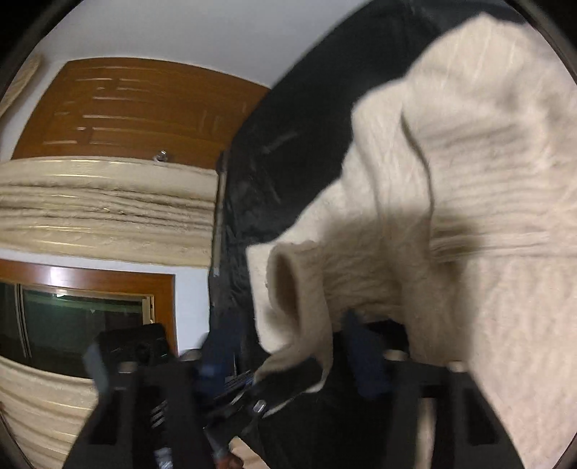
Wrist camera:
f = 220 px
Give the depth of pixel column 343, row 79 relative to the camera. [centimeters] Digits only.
18.1
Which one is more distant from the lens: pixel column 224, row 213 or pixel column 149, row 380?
pixel column 224, row 213
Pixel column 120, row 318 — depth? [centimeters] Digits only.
89.5
